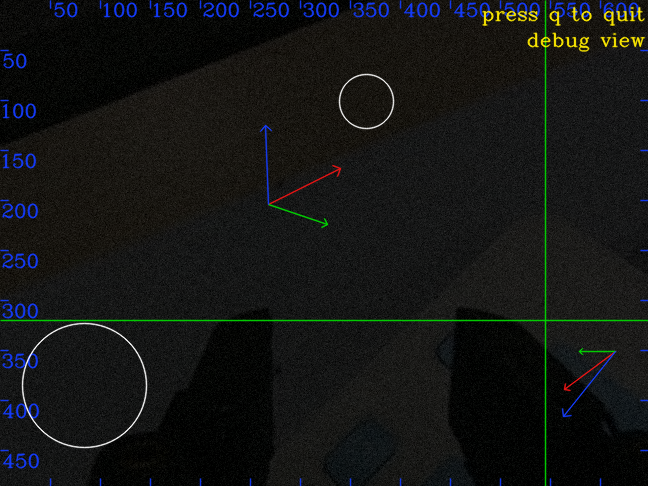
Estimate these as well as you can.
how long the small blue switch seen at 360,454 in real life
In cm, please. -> around 1.9 centimetres
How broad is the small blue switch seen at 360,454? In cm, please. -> I'd put it at 1.2 centimetres.
